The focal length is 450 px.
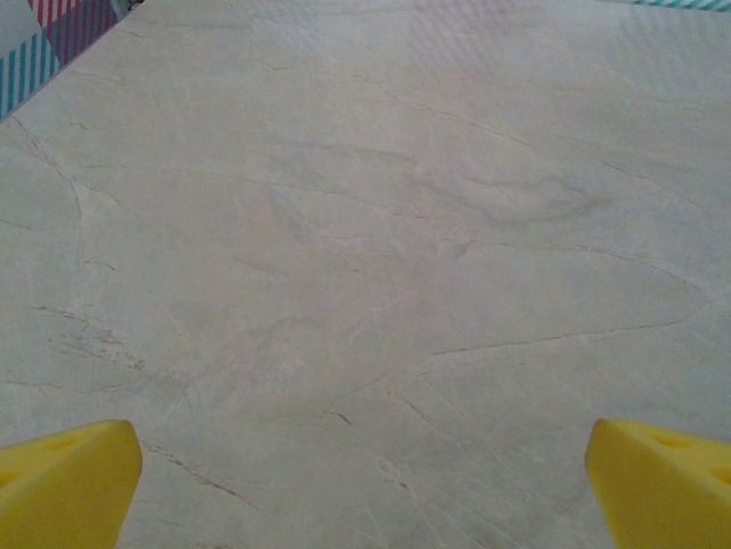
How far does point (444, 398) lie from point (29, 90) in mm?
375

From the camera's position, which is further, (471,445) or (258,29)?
(258,29)

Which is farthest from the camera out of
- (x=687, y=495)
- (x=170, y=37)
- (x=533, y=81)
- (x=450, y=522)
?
(x=170, y=37)

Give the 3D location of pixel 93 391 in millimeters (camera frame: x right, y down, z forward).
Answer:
(-92, 40, 154)

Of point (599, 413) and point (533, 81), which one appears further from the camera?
point (533, 81)

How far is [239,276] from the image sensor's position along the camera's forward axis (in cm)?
18.4

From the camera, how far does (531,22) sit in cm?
32.9

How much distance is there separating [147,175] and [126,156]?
0.83 inches

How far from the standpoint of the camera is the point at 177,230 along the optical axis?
0.199 metres

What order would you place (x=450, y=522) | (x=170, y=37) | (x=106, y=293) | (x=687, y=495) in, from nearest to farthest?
(x=687, y=495), (x=450, y=522), (x=106, y=293), (x=170, y=37)

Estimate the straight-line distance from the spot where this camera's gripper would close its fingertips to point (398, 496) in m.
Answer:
0.054

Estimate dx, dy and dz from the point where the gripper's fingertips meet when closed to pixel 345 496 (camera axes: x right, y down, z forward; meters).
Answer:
(-0.005, 0.032, 0.042)

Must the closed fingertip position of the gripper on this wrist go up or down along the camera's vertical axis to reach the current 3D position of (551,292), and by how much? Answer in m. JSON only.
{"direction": "up", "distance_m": 0.029}

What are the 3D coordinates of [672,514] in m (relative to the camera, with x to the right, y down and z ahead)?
(0.049, 0.037, 0.070)

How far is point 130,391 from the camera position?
15.4 cm

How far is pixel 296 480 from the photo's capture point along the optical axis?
0.138 m

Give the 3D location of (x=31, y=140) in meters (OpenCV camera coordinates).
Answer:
(-0.175, -0.072, 0.237)

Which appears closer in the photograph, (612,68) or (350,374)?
(350,374)

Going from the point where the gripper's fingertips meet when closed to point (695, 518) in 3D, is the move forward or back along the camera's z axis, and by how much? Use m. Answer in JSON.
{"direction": "back", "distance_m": 0.028}

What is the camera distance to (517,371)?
16.1cm

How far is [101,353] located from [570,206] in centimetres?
21.0

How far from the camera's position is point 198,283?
18.2cm

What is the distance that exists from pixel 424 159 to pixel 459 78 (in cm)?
8.5

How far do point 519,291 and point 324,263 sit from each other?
0.081m

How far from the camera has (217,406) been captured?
0.151 metres

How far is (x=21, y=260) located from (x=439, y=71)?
25.0cm

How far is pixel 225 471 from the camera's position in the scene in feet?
0.456
